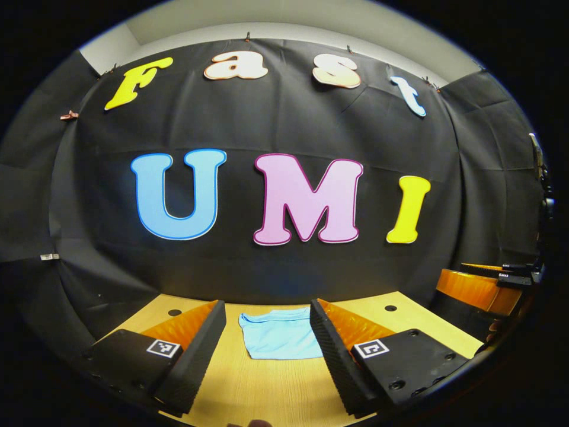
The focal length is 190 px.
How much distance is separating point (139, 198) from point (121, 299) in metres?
0.508

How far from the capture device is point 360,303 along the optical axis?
26.77 inches

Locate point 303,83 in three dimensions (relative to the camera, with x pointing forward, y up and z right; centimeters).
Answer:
(53.8, 53.5, 8.3)

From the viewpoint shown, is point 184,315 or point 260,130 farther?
point 260,130

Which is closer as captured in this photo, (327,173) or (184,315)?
(184,315)

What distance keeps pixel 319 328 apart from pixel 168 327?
0.323 feet

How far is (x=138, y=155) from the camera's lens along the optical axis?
1.554 feet

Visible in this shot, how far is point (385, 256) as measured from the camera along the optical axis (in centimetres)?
65.2

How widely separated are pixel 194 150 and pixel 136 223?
33.9 centimetres

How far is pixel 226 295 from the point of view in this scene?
589 millimetres

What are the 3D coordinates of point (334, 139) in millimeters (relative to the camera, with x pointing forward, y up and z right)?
(576, 281, 171)

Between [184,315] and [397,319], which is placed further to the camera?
[397,319]

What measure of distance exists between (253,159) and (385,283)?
0.754 m

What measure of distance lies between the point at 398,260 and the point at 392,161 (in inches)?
17.70

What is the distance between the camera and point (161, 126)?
48.0cm

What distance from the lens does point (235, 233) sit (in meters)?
0.558

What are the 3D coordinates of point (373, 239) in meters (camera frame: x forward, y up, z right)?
(0.632, -0.106, 0.324)

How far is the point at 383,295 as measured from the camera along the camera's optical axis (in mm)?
729

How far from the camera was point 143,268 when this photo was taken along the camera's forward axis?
519 mm

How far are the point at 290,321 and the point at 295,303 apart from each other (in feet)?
0.267

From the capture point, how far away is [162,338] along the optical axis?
64 millimetres
